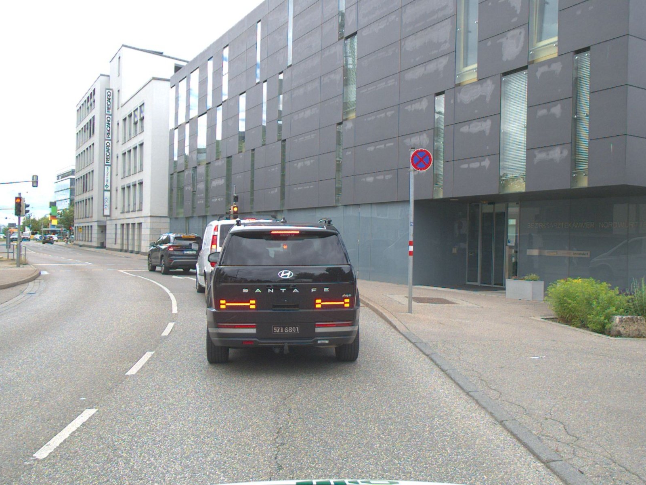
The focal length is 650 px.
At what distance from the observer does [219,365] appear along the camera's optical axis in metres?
8.05

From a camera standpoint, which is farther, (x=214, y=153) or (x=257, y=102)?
(x=214, y=153)

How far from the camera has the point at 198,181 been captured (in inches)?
1716

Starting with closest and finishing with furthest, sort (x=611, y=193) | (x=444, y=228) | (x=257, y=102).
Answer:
(x=611, y=193) → (x=444, y=228) → (x=257, y=102)

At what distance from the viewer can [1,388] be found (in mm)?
6845

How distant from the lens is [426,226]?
22.6 metres

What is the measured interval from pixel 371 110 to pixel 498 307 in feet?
38.9

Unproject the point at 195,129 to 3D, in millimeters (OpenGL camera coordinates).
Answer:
(-8767, 7346, -44487)

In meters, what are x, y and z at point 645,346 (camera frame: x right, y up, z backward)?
(4.68, -1.44, -9.54)

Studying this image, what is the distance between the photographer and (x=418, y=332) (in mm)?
10408

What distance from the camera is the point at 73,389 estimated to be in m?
6.69

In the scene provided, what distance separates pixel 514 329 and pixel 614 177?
597cm

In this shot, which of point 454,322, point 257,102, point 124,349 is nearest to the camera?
point 124,349

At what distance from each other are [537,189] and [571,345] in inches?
331

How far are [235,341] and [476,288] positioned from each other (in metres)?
14.7

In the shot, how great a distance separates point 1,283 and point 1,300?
382 centimetres

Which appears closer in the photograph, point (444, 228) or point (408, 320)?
point (408, 320)

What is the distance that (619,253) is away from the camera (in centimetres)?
1860

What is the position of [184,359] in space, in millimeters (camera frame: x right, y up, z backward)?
(-1778, -1429, -8373)

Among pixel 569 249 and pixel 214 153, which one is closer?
pixel 569 249

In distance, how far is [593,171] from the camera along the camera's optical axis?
1548 centimetres

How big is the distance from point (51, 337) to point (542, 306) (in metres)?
10.4

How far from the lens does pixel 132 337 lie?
1016cm
